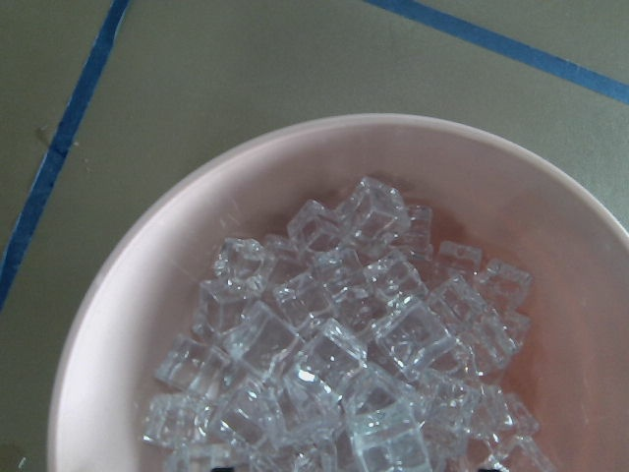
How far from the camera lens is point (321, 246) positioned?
19.5 centimetres

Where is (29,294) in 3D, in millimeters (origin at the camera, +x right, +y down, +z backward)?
(-147, 31, -233)

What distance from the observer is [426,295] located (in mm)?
196

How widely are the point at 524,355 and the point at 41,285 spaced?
0.777 ft

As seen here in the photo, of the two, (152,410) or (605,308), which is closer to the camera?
(605,308)

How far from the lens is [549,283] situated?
185mm

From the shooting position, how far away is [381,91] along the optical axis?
0.806 ft

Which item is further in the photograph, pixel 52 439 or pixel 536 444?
pixel 536 444

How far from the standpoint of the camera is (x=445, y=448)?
18.8 cm

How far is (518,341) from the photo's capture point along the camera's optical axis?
19.6 cm

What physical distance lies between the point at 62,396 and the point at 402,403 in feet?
0.40

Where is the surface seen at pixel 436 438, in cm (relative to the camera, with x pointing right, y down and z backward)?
(5.0, 8.4, -18.7)

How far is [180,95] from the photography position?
0.790 ft

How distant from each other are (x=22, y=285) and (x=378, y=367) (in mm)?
185

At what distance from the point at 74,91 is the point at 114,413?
0.17 m

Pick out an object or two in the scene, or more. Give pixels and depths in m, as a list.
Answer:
- ice (334, 355): 0.186 m

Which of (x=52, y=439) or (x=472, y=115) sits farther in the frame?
(x=472, y=115)

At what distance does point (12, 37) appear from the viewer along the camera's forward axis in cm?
23.9
